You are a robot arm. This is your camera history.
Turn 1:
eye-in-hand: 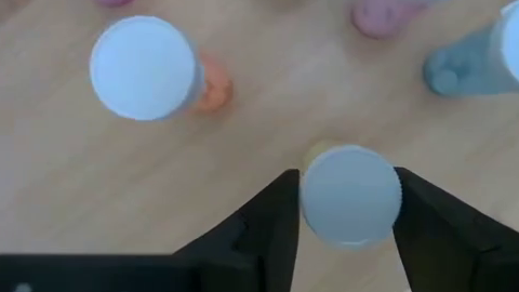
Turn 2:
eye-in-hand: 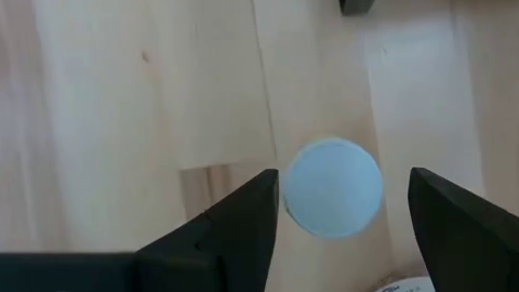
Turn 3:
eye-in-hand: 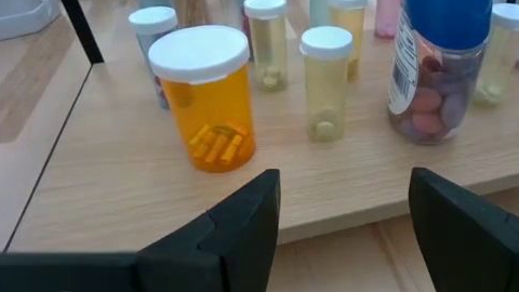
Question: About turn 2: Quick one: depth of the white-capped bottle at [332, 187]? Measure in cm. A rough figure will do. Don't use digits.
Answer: Nine centimetres.

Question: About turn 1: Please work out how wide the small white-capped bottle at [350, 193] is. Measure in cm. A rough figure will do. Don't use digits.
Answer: Three centimetres.

